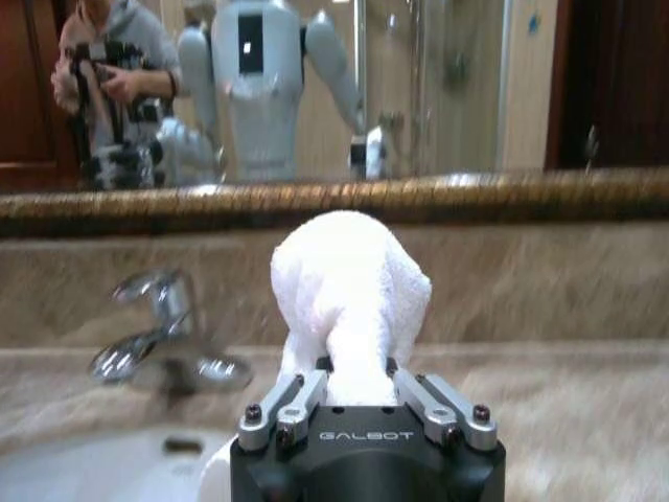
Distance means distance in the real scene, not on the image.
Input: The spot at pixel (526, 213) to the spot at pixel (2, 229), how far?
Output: ~70.3 cm.
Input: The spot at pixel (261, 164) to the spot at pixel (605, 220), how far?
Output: ~83.9 cm.
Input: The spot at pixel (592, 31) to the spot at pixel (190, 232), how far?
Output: ~159.5 cm.
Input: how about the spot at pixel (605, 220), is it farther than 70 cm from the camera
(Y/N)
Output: N.
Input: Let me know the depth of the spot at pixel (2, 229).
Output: ~47.1 cm.
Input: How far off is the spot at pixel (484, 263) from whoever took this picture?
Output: ~42.1 cm.
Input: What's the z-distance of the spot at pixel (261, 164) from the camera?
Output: ~101.4 cm.
